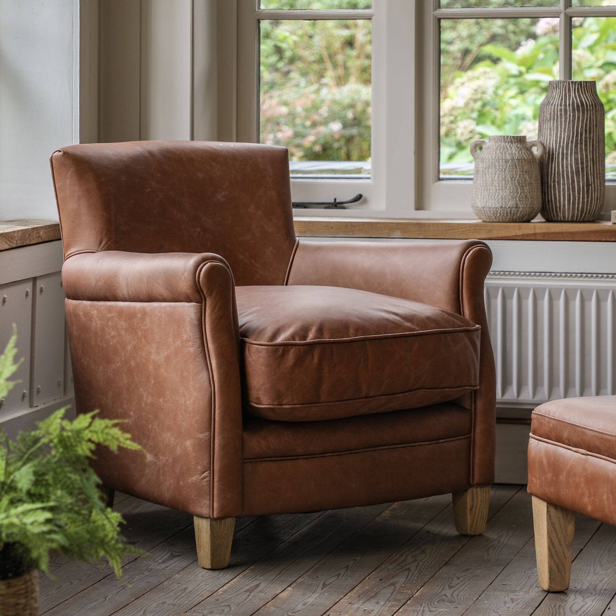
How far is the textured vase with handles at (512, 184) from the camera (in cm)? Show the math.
Edges: (507, 135), (507, 222)
True size ≈ 25.2 cm
Size in the image = 222 - 135 = 87 px
Focal length ≈ 1670 px
Depth = focal length × true size / size in the image = 1670 × 25.2 / 87 = 483.7 cm
